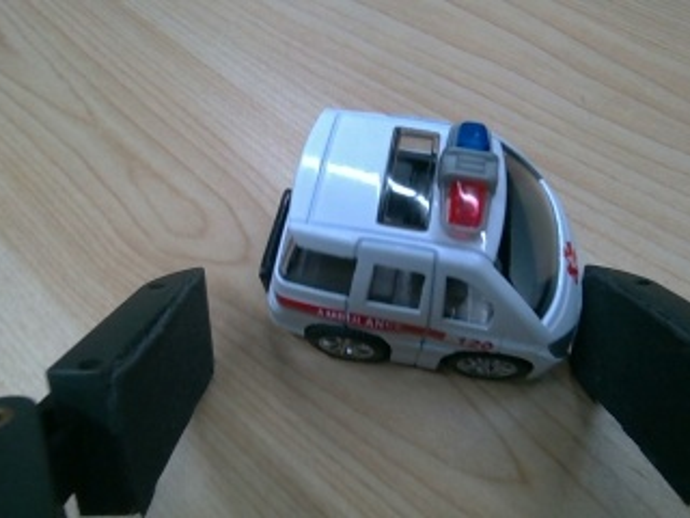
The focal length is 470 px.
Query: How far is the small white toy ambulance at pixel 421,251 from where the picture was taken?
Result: around 8.1 cm
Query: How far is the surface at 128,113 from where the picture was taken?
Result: around 13.8 cm
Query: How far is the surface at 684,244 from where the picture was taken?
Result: around 11.5 cm
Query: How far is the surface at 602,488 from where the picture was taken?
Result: around 8.9 cm
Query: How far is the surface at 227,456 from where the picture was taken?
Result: around 9.3 cm
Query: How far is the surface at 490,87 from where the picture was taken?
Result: around 14.2 cm
